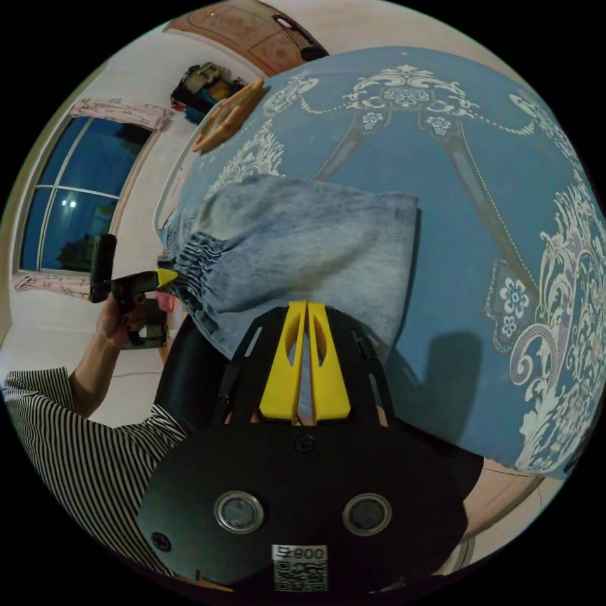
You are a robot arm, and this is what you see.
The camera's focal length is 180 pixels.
**Question:** closer to camera: pixel (278,278) or pixel (191,418)?
**Answer:** pixel (278,278)

**Question:** closer to camera: pixel (423,201) or pixel (255,259)?
**Answer:** pixel (423,201)

**Question:** Let me know the depth of pixel (425,169). Give it in cm. Just the number.
**Answer:** 17.4

